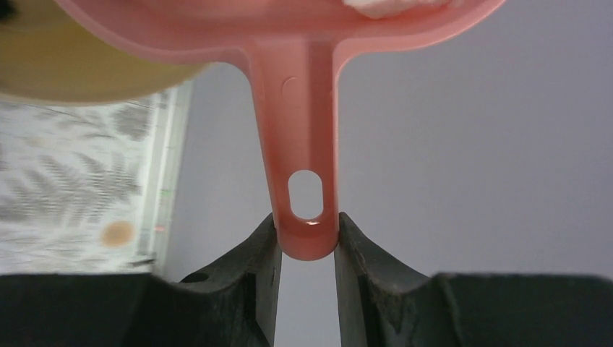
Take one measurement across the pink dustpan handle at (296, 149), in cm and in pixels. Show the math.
Physical span: about 2.5 cm
Endpoints: (262, 153), (337, 146)
Span in pixels = sqrt((337 - 262)^2 + (153 - 146)^2) = 75 px
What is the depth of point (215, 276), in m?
0.071
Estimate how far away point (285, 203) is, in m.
0.112
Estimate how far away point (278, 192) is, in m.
0.109
